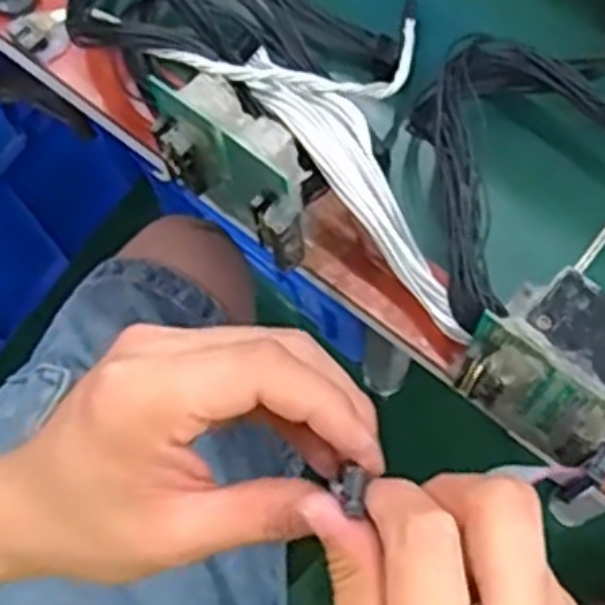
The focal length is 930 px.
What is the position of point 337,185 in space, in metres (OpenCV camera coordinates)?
(0.013, -0.043, 0.342)

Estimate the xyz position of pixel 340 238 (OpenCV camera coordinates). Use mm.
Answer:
(16, -26, 377)

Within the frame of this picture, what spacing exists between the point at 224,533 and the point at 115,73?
205 mm

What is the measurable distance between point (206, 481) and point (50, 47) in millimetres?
208

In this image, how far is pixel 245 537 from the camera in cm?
30.7

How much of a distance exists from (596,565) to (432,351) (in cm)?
73.8

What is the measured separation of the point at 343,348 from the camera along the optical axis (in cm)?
113.6

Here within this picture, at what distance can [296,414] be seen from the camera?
0.29m

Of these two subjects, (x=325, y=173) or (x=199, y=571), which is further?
(x=199, y=571)

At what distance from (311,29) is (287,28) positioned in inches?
0.40

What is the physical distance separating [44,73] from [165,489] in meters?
0.21

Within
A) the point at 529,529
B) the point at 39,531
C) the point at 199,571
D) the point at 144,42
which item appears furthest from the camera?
the point at 199,571

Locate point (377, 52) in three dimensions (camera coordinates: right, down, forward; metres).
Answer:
(0.032, -0.106, 0.395)

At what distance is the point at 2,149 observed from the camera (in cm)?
90.3

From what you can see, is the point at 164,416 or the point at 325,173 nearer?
the point at 164,416

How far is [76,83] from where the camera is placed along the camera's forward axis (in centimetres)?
41.5

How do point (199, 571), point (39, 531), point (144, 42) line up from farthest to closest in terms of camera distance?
point (199, 571) → point (144, 42) → point (39, 531)

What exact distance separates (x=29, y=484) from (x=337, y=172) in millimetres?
152

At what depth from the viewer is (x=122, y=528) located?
0.986 ft

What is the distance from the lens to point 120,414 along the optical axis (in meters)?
0.28

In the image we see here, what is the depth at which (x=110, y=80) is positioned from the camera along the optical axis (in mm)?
407

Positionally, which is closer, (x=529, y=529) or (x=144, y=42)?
(x=529, y=529)

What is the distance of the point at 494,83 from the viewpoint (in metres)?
0.39
